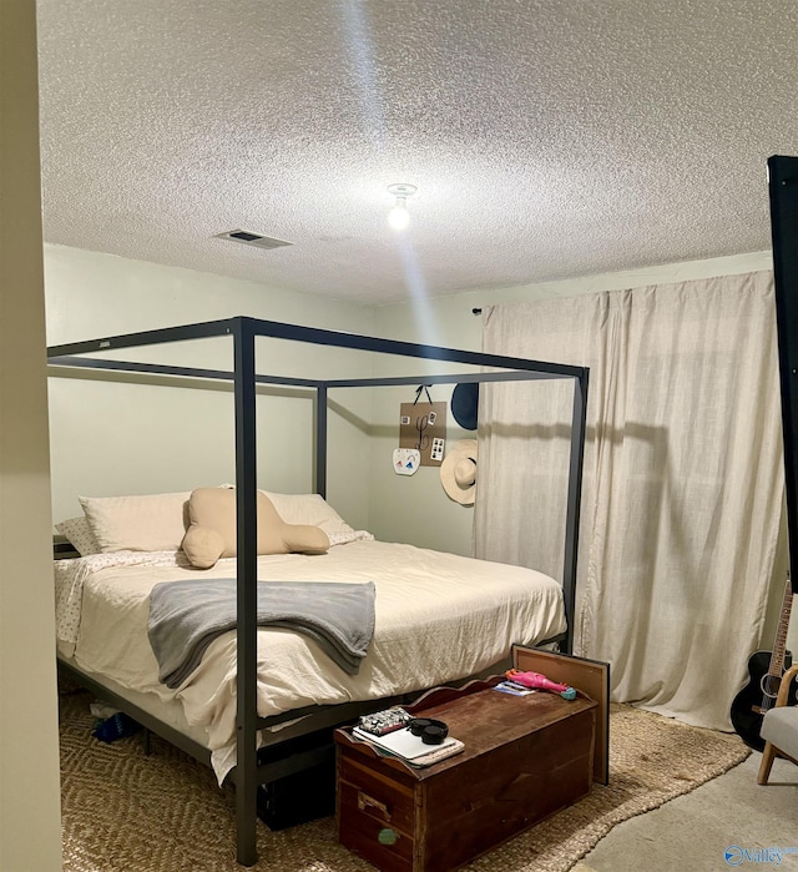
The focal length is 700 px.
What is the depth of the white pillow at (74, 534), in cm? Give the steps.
Opposite edges: (69, 519), (83, 556)
Real span ≈ 19.0 cm
Apparent span = √((83 − 69)² + (556 − 519)²) = 40 px
Distance from the camera = focal length × real span / apparent span = 700 × 19.0 / 40 = 332.5 cm
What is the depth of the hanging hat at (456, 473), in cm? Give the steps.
Opposite edges: (464, 439), (462, 506)
Real span ≈ 40.2 cm
Apparent span = √((464 − 462)² + (506 − 439)²) = 67 px
Distance from the camera = focal length × real span / apparent span = 700 × 40.2 / 67 = 420.0 cm
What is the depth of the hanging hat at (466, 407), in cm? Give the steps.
Opposite edges: (469, 382), (467, 430)
Real span ≈ 28.7 cm
Apparent span = √((469 − 467)² + (430 − 382)²) = 48 px
Distance from the camera = focal length × real span / apparent span = 700 × 28.7 / 48 = 418.5 cm
